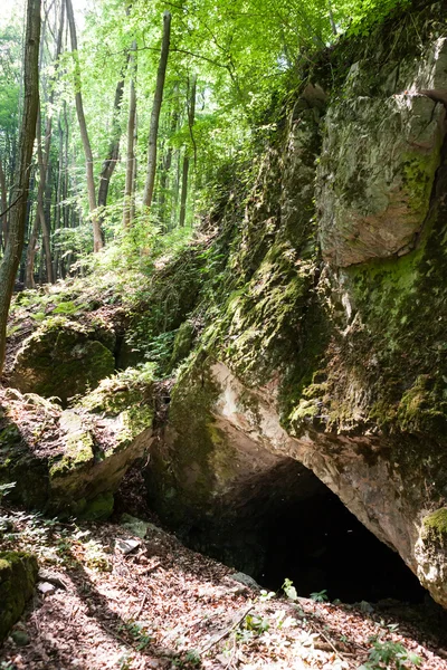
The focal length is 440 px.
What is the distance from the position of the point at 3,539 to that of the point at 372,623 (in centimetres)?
366

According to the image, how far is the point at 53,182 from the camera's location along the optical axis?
26.0 meters

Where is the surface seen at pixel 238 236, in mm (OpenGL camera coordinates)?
(242, 1588, -7039)

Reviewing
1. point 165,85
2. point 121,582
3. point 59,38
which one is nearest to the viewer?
point 121,582

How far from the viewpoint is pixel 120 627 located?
12.0 ft

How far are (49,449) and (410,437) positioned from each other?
4.27m

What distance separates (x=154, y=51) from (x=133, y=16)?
2.92 feet

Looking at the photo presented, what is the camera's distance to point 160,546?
17.8 feet

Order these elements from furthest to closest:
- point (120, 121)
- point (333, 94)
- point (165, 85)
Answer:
point (120, 121)
point (165, 85)
point (333, 94)

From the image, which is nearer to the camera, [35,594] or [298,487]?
[35,594]

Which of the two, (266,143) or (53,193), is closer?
(266,143)

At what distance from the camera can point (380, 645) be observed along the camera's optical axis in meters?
3.46

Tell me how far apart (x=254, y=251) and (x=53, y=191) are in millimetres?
24104

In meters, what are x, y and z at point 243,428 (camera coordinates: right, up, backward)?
(0.25, -1.21, -5.68)

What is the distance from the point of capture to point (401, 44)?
4.31 m

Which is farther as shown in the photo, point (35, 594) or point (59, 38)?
point (59, 38)

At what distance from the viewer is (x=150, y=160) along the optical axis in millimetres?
9188

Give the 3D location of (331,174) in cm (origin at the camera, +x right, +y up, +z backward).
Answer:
(116, 172, -471)

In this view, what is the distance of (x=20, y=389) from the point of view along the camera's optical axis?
24.2 feet

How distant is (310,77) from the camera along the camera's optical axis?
561 centimetres

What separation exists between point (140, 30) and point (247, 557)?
1070 cm

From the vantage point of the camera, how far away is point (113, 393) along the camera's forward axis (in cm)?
653

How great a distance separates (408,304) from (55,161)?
2810 cm
